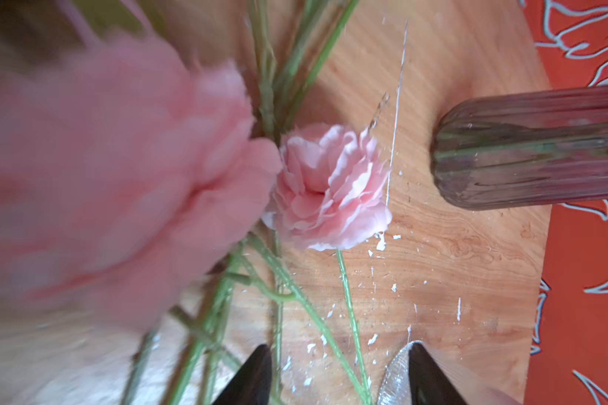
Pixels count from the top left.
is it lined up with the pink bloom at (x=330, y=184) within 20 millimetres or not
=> no
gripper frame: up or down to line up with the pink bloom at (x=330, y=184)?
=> up
